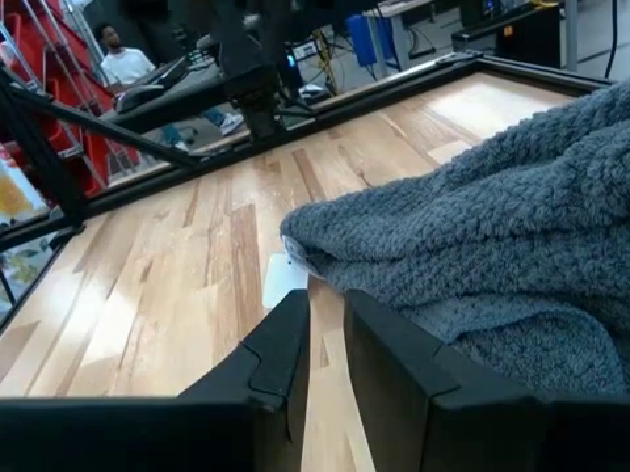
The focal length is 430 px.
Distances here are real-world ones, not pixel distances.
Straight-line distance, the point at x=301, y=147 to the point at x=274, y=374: six hundred nine millimetres.
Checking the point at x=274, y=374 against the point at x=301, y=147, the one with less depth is the point at x=274, y=374.
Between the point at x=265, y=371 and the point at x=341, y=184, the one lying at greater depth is the point at x=341, y=184.
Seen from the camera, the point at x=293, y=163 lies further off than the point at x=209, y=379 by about five hundred forty-nine millimetres.
